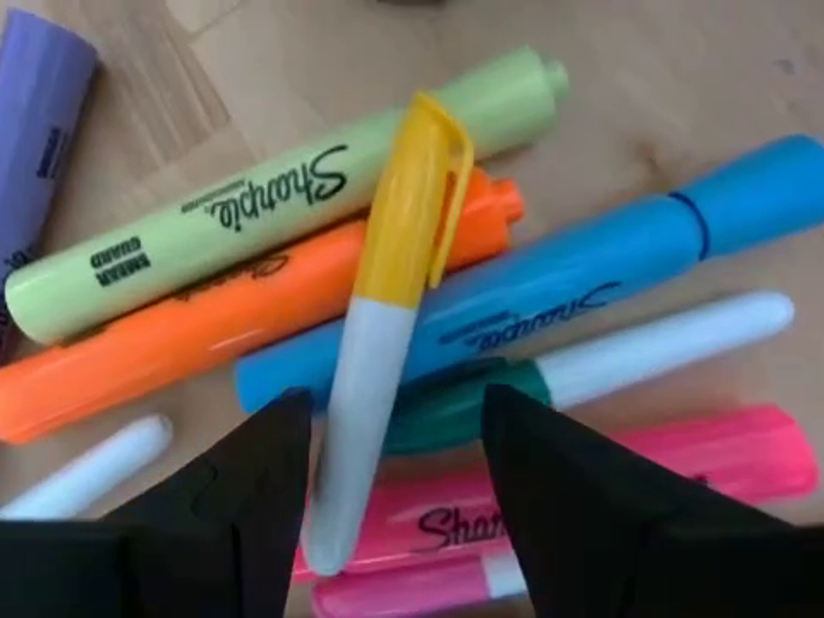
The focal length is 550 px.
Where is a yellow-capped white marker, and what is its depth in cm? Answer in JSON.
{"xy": [380, 318], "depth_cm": 9.4}
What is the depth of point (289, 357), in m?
0.110
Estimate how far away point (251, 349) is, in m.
0.117
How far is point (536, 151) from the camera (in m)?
0.118
